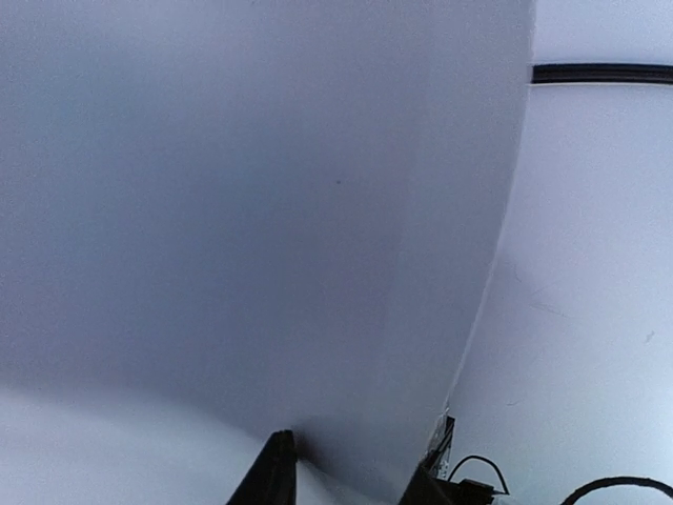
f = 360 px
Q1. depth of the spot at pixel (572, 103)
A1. Roughly 55.3 cm.

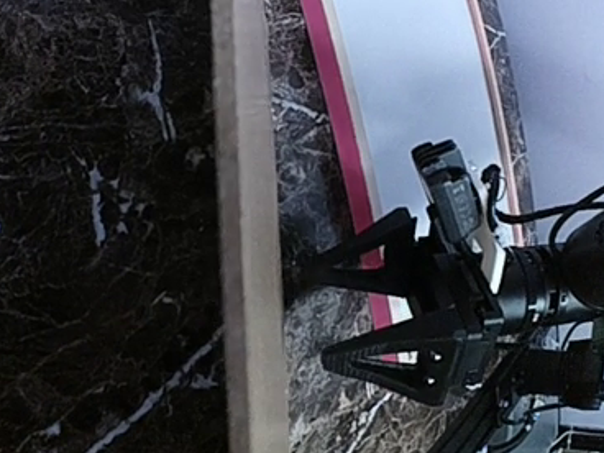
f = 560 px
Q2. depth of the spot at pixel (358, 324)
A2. Roughly 43.6 cm.

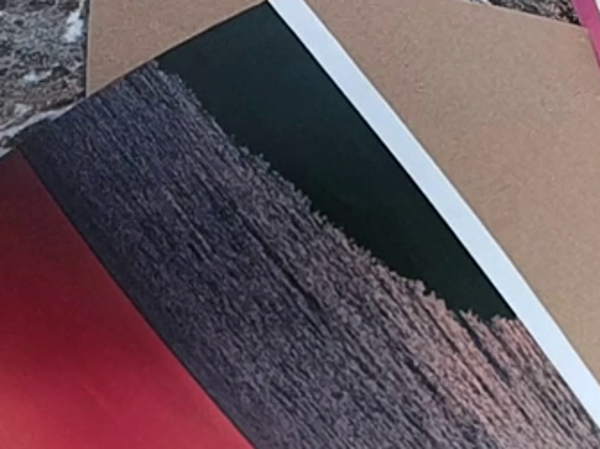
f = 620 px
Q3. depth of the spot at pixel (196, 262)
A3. Roughly 23.5 cm.

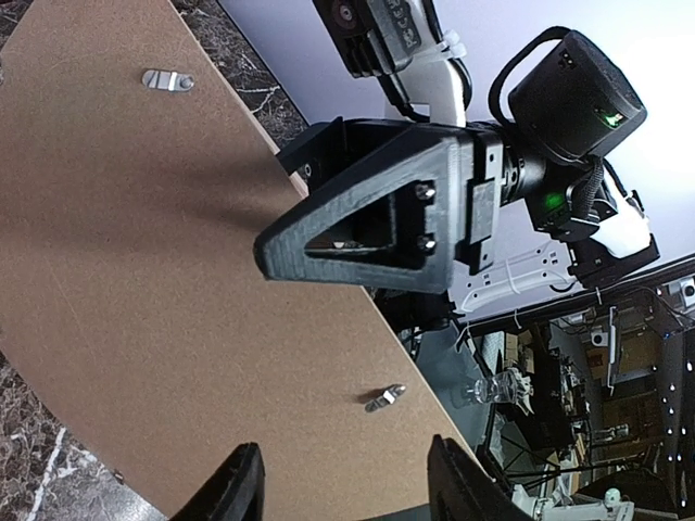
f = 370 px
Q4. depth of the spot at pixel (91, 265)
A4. Roughly 17.2 cm.

